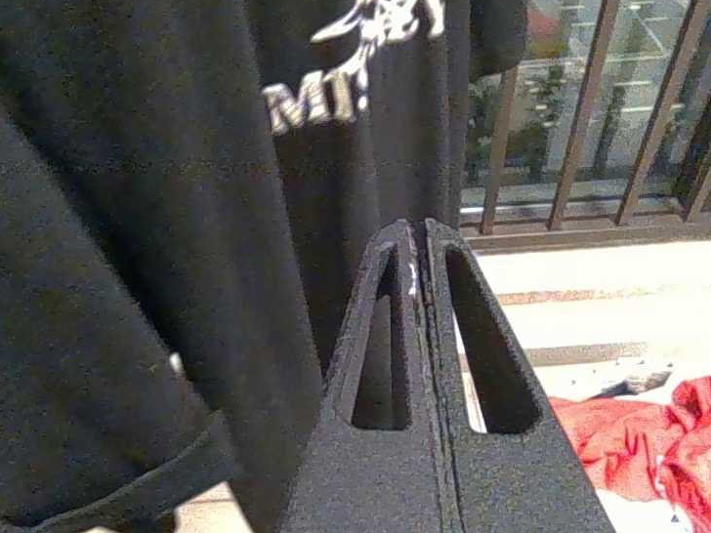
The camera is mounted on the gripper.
what depth is the red garment @ column 709, row 476 at
Measure in centimeters.
78.8cm

So how far away from us is the point at column 289, row 8 in this picture in centimeters?
26.2cm

How distant is the point at column 289, row 8 from the red garment @ column 709, row 476 in centimeters?
78.8cm

From this vantage point, how far off is the point at column 504, row 143 in centimeters?
105.0cm

How far away does the point at column 633, row 178 sit from the point where this was shot in centimeters?
112.2cm

Estimate depth: the point at column 656, row 138. Measure in centimeters.
106.8cm

how far is the point at column 611, row 167 from the point at column 633, row 178 in real life
Measure in centimeters.
4.2cm

How far into the scene is the point at column 668, row 314, counting from the camera in centimeters?
125.8cm

